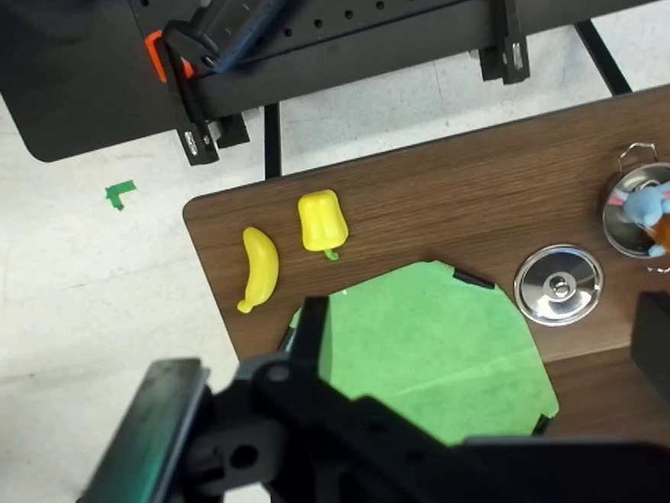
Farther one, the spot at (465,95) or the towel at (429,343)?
The farther one is the spot at (465,95).
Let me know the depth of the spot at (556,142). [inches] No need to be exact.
The camera is 21 inches from the spot at (556,142).
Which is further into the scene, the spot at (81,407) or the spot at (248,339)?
The spot at (81,407) is the more distant one.
